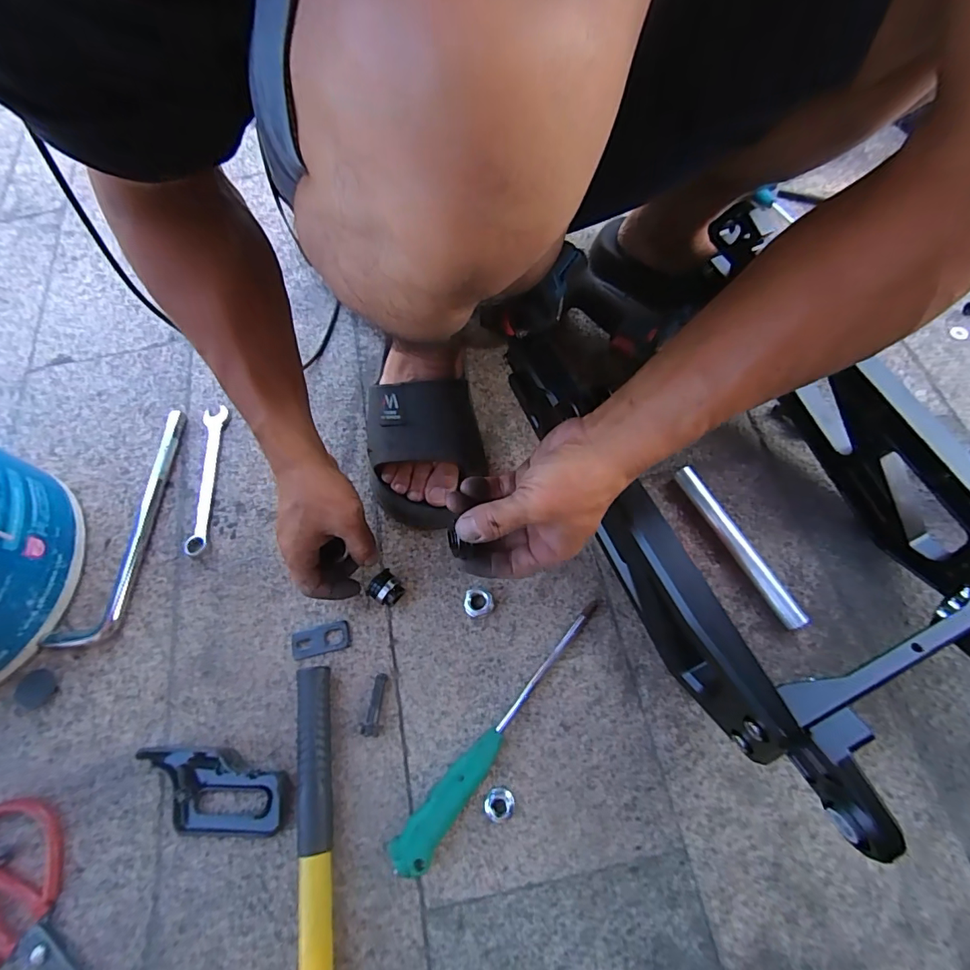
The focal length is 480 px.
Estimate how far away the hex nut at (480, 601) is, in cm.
43.7
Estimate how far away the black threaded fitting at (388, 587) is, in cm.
43.6
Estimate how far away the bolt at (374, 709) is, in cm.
40.6
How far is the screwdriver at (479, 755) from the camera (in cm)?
39.0
